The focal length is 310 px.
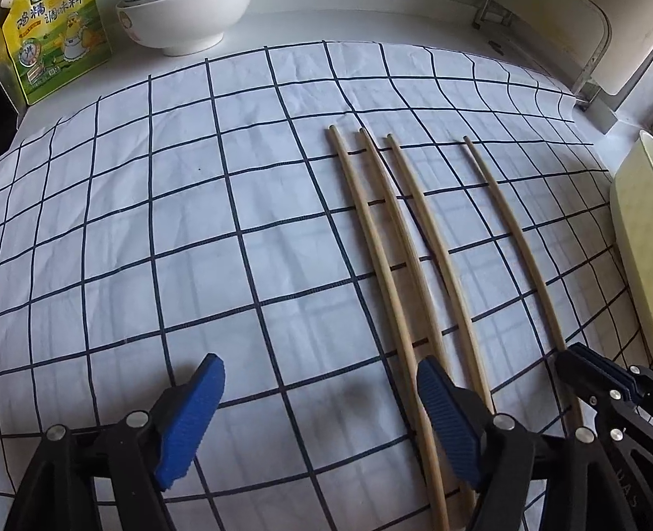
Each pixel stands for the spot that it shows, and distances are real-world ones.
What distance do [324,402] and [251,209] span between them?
10.2cm

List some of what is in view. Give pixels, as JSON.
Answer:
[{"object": "yellow seasoning bag", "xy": [55, 25]}]

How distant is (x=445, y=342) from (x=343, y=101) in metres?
0.175

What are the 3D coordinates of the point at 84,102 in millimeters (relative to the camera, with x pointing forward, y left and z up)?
(199, 234, 163)

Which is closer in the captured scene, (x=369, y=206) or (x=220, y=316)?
(x=220, y=316)

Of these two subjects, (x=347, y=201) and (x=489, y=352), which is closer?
(x=489, y=352)

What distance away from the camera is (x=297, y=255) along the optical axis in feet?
0.488

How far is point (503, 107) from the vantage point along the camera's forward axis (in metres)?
0.238

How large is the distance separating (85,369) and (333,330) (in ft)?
0.416

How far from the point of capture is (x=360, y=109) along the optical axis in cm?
20.1

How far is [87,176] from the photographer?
15.7 centimetres

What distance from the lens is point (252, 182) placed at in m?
0.164

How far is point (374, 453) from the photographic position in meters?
0.114

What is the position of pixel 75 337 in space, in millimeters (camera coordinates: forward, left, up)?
(118, 130, -36)

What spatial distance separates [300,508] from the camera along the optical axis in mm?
100

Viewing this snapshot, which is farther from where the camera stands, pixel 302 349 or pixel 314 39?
pixel 314 39

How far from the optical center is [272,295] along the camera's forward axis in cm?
13.9

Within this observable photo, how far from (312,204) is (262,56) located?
0.462 feet
